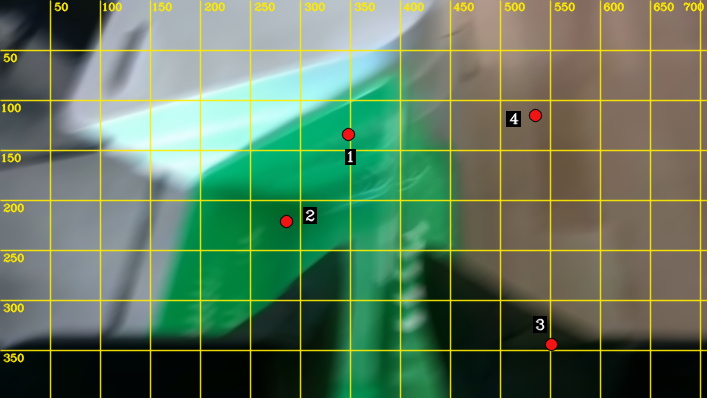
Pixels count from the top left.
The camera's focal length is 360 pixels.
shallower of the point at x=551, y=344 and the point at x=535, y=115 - The point at x=551, y=344
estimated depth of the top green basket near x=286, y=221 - 254 mm
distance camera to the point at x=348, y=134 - 173 mm
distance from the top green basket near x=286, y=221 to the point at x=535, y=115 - 205 mm
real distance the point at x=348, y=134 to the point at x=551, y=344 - 139 mm
